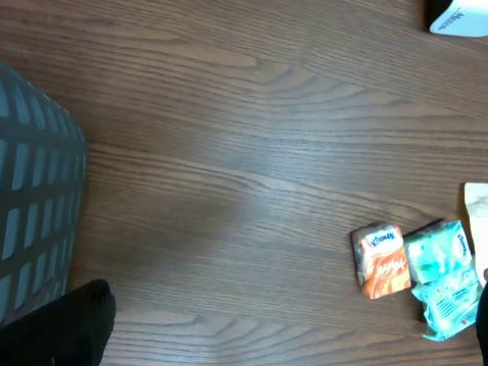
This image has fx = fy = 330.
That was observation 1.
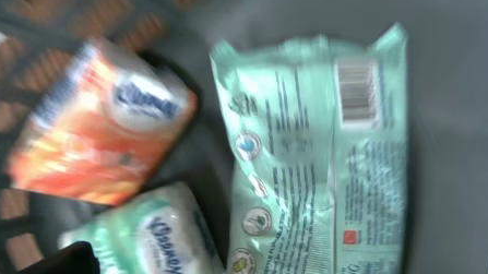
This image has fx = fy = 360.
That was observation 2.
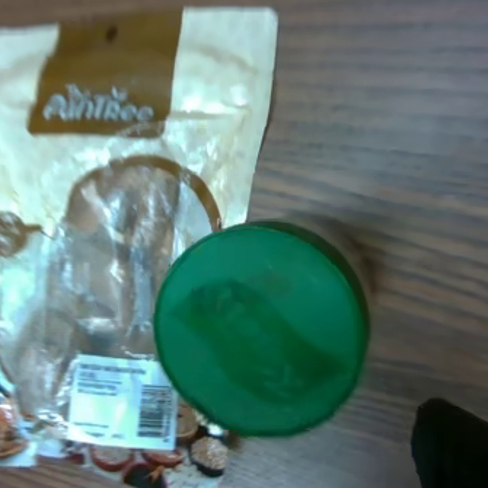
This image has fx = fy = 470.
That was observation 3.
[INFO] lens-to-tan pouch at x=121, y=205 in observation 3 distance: 22 cm
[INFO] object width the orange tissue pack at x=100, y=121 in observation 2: 6 cm
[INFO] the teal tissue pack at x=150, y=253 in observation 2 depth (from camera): 16 cm
